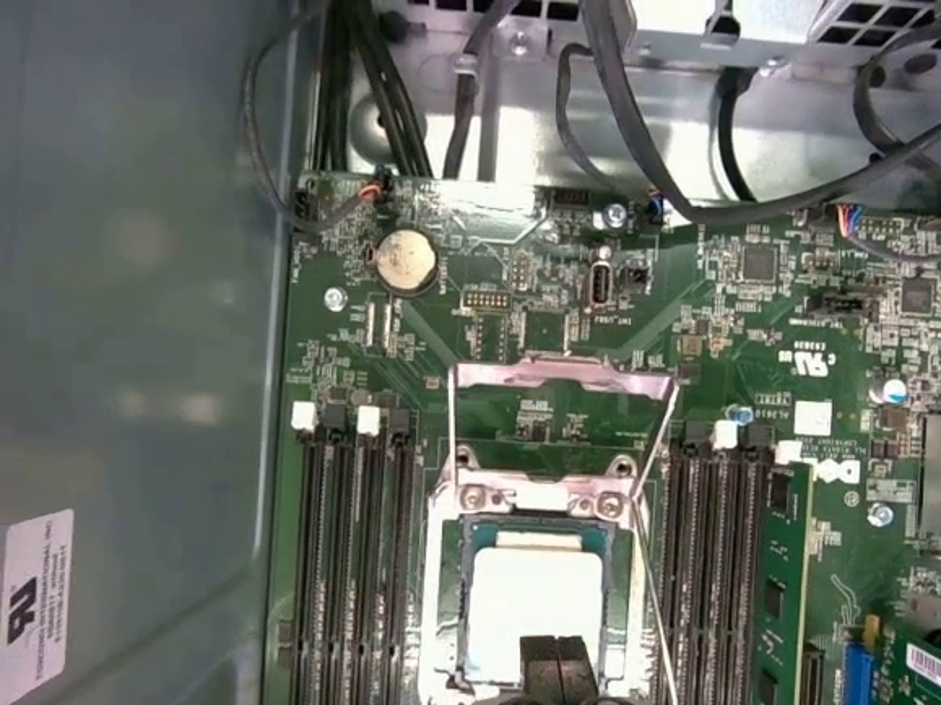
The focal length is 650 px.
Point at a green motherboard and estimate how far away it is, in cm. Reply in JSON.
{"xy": [821, 348], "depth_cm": 22.6}
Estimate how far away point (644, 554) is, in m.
0.221
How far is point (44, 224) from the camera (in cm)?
10.3
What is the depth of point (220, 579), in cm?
18.6
